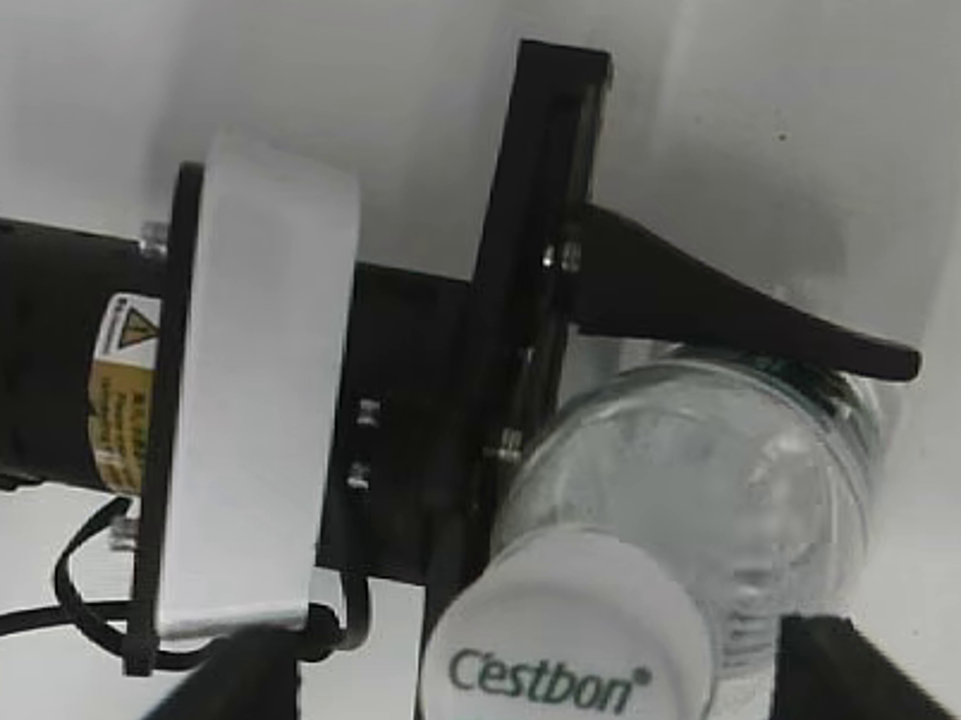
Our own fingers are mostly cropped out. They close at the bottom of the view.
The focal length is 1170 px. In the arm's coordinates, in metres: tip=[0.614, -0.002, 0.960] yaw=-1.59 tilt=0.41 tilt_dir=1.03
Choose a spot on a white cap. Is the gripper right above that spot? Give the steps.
White cap: pixel (567, 673)
Going straight down, the gripper lands at: (537, 706)
Offset right in the picture: about 0.004 m
Offset up in the picture: about 0.006 m
Picture right, in the arm's axes = (cos(yaw), sin(yaw)) = (cos(-1.59), sin(-1.59)) = (-0.019, -1.000)
Picture up, in the arm's axes = (-sin(yaw), cos(yaw)) = (1.000, -0.019)
Move = offset right * picture right + offset up * picture up = 0.004 * (-0.019, -1.000) + 0.006 * (1.000, -0.019) = (0.006, -0.004) m
New position = tip + move = (0.614, -0.002) + (0.006, -0.004) = (0.620, -0.006) m
Length of the move = sqrt(0.006^2 + (-0.004)^2) = 0.007 m
Lined up (within 0.02 m)? 0.007 < 0.02, so yes
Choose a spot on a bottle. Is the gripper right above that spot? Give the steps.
Bottle: pixel (689, 505)
Going straight down, the gripper lands at: (537, 706)
Offset right in the picture: about 0.004 m
Offset up in the picture: about 0.008 m
Picture right, in the arm's axes = (cos(yaw), sin(yaw)) = (cos(-1.59), sin(-1.59)) = (-0.019, -1.000)
Picture up, in the arm's axes = (-sin(yaw), cos(yaw)) = (1.000, -0.019)
Move = offset right * picture right + offset up * picture up = 0.004 * (-0.019, -1.000) + 0.008 * (1.000, -0.019) = (0.008, -0.004) m
New position = tip + move = (0.614, -0.002) + (0.008, -0.004) = (0.622, -0.006) m
Length of the move = sqrt(0.008^2 + (-0.004)^2) = 0.009 m
Lined up (within 0.02 m)? 0.009 < 0.02, so yes
